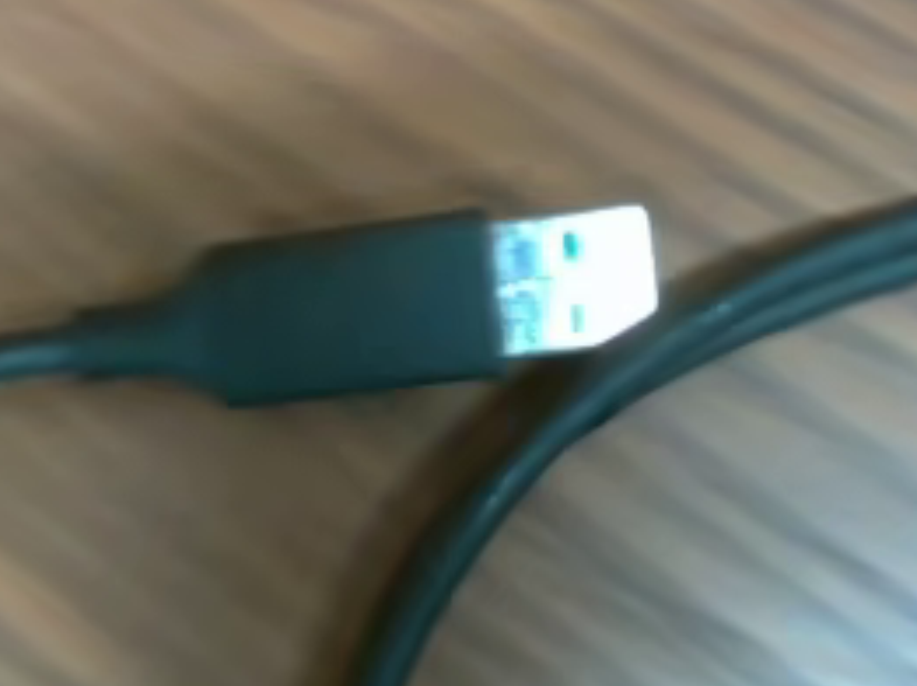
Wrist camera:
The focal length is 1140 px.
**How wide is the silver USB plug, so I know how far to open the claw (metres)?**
0.014 metres.

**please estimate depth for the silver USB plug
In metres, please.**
0.098 metres.

